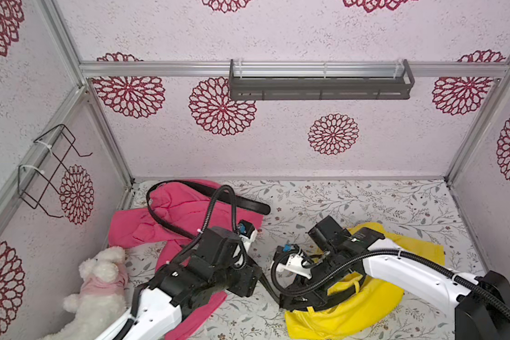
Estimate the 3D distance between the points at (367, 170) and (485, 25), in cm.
54.4
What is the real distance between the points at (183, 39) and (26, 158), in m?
0.477
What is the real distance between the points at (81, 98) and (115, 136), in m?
0.200
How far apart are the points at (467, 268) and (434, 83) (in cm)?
55.4
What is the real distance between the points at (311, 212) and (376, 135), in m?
0.338
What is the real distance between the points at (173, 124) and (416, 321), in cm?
92.7
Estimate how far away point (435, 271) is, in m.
0.526
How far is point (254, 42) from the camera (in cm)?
90.3
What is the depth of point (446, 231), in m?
1.092
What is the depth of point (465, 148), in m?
1.152
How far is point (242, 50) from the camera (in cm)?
91.7
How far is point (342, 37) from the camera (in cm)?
89.9
